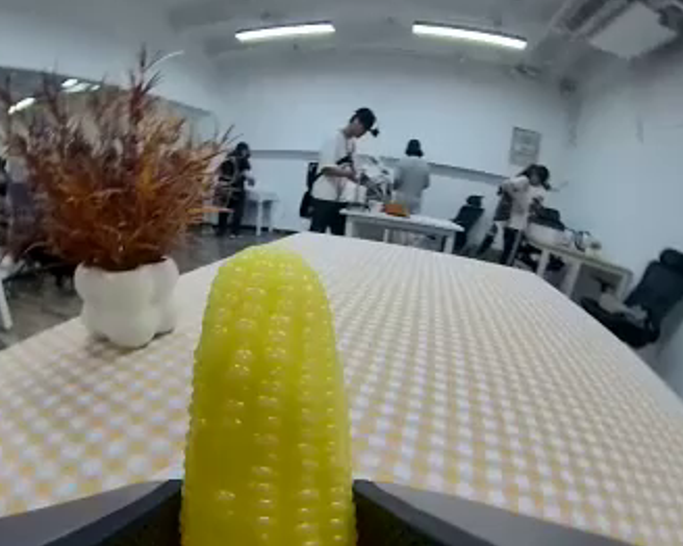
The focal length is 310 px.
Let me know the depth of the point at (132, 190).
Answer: 20.5cm.
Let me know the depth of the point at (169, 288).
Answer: 27.3cm.
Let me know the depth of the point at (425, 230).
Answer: 225.2cm.
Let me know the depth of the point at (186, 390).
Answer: 20.5cm.
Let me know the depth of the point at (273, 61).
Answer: 444.6cm.
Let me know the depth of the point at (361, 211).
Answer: 244.6cm.
